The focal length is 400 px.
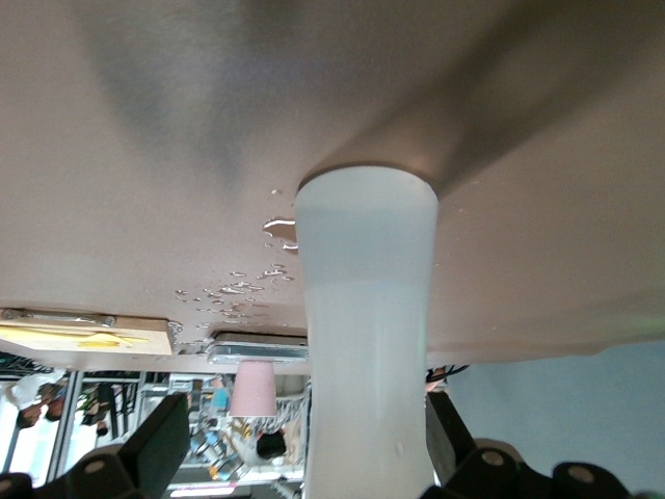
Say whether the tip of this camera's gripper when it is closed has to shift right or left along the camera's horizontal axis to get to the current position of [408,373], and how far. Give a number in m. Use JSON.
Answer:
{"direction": "right", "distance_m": 0.041}

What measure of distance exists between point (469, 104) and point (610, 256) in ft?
0.703

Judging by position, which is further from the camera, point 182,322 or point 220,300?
point 182,322

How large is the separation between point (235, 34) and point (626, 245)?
0.271 meters

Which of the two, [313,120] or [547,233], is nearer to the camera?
[313,120]

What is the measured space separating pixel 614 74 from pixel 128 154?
17.9 cm

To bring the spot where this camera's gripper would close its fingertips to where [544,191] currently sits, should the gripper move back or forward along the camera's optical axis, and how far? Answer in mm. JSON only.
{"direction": "forward", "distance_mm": 30}

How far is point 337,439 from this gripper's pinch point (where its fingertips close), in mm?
19

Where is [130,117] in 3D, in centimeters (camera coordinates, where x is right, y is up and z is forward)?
(-7.4, 4.8, 14.4)

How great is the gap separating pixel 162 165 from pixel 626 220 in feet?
0.804

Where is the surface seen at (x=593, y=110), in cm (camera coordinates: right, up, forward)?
(9.0, 4.9, 13.9)

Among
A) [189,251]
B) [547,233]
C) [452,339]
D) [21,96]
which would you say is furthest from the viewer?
[452,339]

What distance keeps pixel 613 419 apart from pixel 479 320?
48.31 inches

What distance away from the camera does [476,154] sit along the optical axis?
165 mm

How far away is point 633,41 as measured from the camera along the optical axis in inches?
4.39

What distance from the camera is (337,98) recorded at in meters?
0.135

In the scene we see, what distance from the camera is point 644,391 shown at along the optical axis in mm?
1269

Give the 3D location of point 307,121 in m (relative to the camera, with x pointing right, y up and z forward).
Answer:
(-0.010, 0.047, 0.146)

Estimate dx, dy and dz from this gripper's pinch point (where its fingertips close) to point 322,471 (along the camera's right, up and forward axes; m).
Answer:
(0.006, -0.028, -0.005)

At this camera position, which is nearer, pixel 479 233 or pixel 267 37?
pixel 267 37

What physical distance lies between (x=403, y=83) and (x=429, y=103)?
0.014 meters

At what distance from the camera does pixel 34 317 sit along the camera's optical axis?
47.5cm

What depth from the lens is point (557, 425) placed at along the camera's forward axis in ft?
5.096

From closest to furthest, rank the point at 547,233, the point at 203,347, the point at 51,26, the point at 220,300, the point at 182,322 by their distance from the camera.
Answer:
the point at 51,26
the point at 547,233
the point at 220,300
the point at 182,322
the point at 203,347

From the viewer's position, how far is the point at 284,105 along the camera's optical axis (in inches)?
5.45

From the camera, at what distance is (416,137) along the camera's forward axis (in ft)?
0.508

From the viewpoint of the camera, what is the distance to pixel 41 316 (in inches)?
18.70
